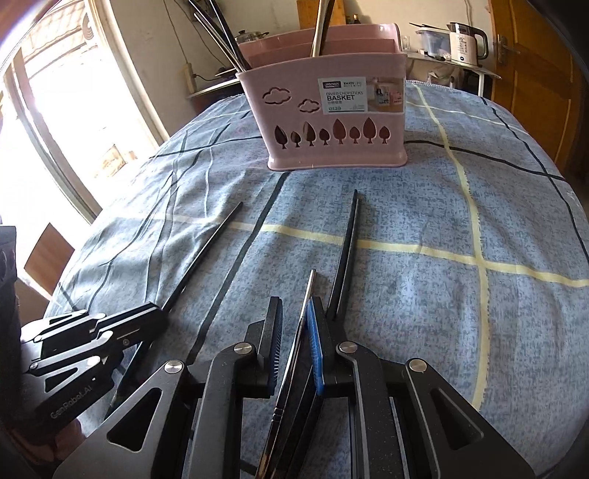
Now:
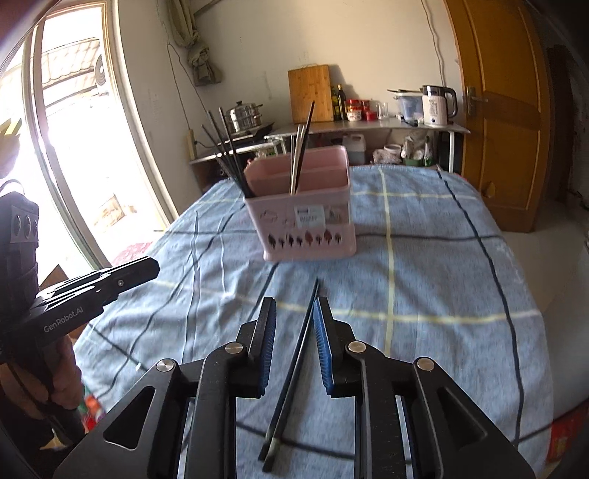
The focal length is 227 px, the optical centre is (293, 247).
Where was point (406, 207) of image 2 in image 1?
[457, 122]
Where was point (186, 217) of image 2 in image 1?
[173, 138]
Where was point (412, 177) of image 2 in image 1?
[454, 98]
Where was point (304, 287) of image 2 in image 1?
[335, 204]
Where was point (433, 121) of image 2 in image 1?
[461, 58]
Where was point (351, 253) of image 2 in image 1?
[401, 162]
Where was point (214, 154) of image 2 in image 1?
[215, 85]
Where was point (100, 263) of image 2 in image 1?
[93, 213]
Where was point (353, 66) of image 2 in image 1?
out of view
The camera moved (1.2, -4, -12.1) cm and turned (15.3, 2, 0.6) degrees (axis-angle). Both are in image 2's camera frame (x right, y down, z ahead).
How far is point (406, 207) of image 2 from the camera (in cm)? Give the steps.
In image 1: (457, 122)
Lens distortion: too large to triangulate
Depth ≈ 39.3 cm
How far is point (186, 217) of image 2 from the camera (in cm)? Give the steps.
In image 1: (173, 138)
Lens distortion: too large to triangulate
Depth ≈ 57.7 cm
